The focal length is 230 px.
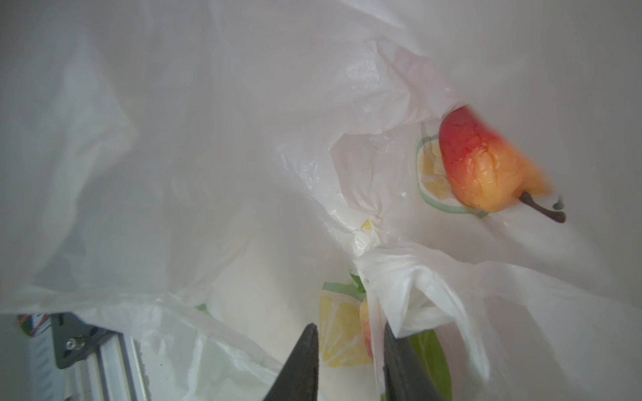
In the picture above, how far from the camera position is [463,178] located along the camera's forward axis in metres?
0.146

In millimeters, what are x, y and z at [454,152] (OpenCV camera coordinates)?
(78, -33, 149)

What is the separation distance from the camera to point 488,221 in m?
0.156

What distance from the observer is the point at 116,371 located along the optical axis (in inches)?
8.32

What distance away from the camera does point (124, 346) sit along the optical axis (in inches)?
8.34

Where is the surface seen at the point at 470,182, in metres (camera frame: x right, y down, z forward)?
(0.085, -0.014, 0.143)

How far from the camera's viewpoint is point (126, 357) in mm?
208

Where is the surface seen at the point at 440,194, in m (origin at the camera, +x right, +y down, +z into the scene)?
(0.076, -0.008, 0.164)

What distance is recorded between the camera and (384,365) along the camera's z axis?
0.258ft

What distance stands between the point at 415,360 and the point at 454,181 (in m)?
0.119

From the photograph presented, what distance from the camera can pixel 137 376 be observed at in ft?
0.653

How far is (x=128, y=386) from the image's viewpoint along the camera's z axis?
0.204 meters

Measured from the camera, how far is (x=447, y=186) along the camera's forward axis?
0.163m
